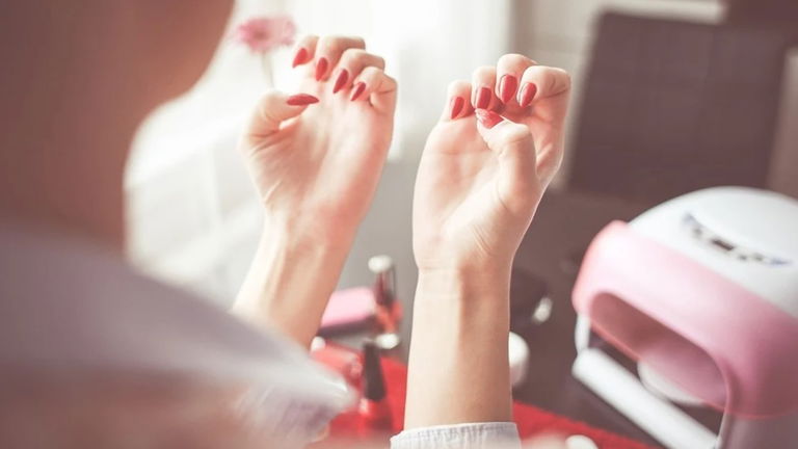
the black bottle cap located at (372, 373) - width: 12 mm.
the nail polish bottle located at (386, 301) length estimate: 67 mm.
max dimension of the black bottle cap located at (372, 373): 40 mm.
